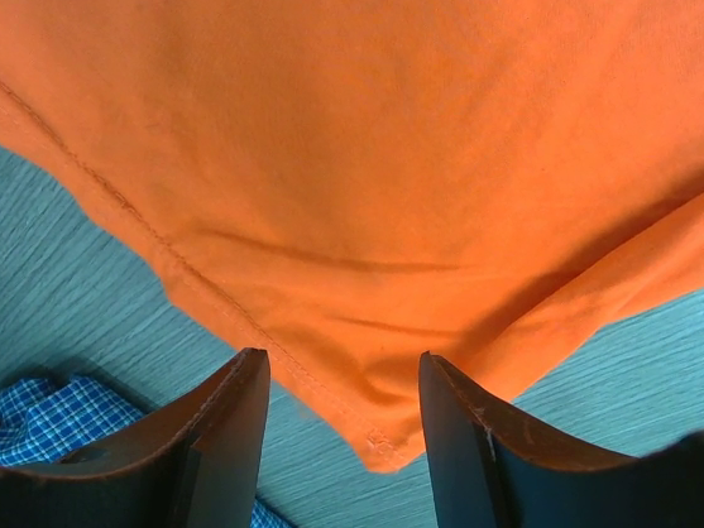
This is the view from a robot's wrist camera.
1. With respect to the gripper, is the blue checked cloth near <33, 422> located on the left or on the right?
left
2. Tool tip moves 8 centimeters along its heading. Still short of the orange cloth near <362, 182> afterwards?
no
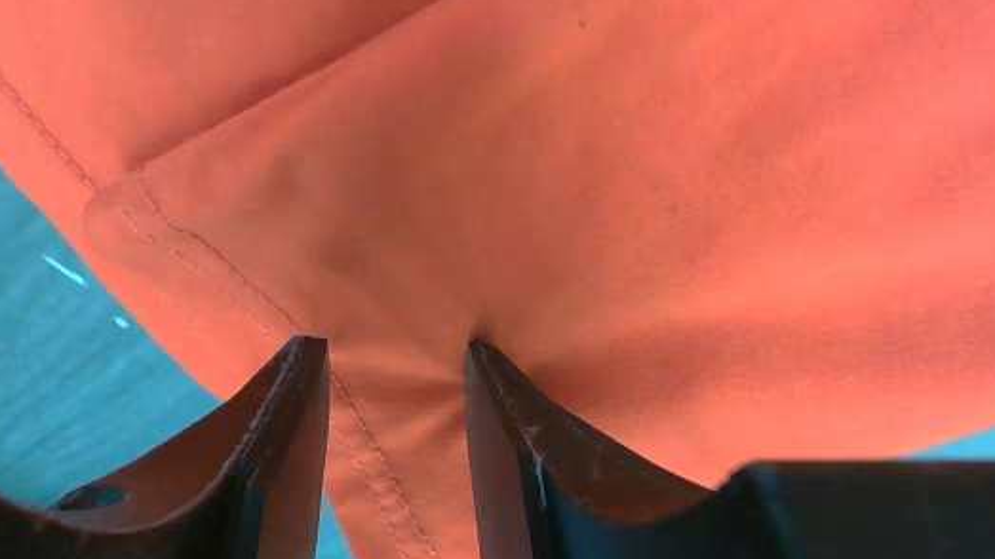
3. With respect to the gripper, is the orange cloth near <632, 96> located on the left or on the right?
right
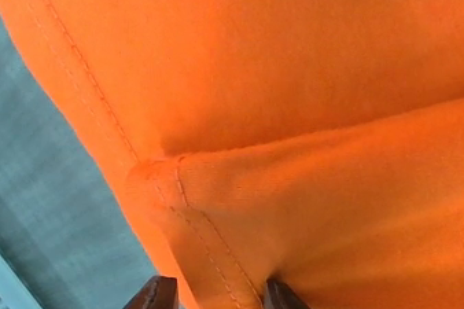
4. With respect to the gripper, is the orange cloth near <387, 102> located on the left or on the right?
right
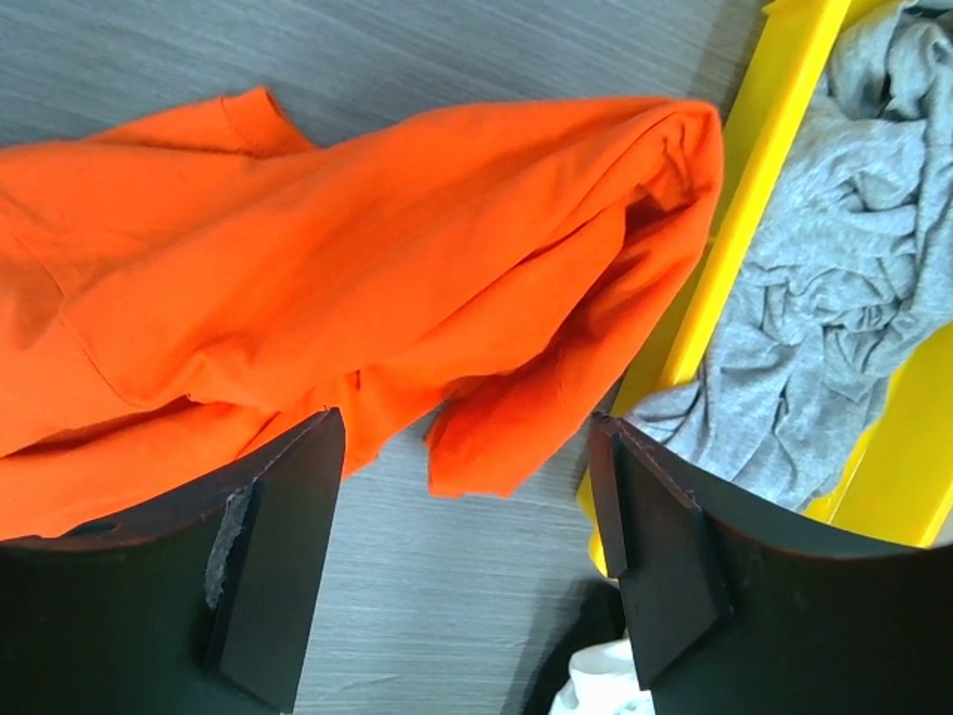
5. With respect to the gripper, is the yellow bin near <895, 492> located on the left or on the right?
right
